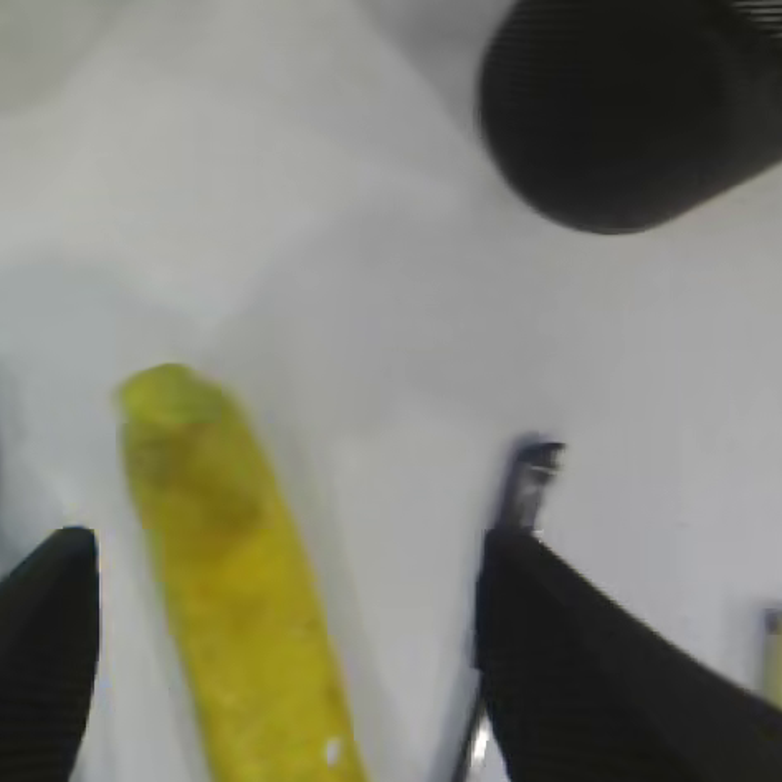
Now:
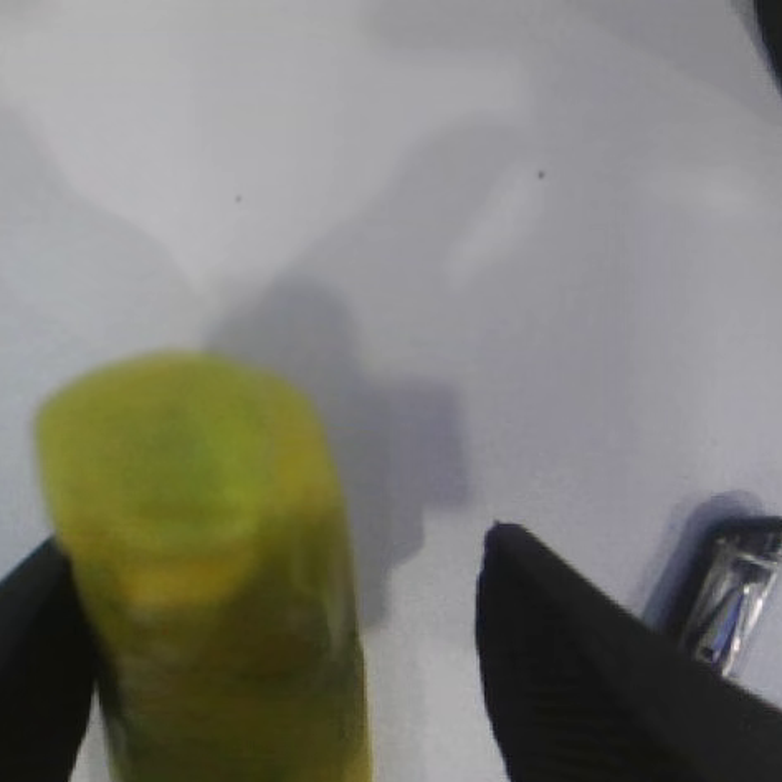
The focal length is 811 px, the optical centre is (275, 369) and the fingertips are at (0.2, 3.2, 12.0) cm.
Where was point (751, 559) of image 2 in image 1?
[542, 469]
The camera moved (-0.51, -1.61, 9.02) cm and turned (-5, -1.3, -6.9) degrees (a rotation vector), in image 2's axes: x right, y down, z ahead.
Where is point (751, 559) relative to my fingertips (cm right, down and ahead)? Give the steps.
Same point in image 1: (542, 469)
Lens distortion: small
Without the rotation = (542, 469) rotated by (5, 1.3, 6.9) degrees = (550, 431)
Parallax in x = 550 - 751 = -201 px
Pixels from centre = 550 - 275 = 275 px
Depth = (focal length × move right - pixels from centre × move ahead) / parallax = (811 × (-0.51) - 275 × 9.02) / (-201) = (-413.61 - 2480.5) / (-201) = -2894.11 / (-201) = 14.4 cm
Right of the camera = (x - centre x) × depth / focal length = (751 - 275) × 14.4 / 811 = 8.5 cm
Down from the camera = (y - centre y) × depth / focal length = (559 - 369) × 14.4 / 811 = 3.4 cm
From the fingertips = (right, down, depth) - fingertips = (8.5, 3.4, 14.4) - (0.2, 3.2, 12.0) = (8.3, 0.2, 2.4) cm
Between the fingers? no
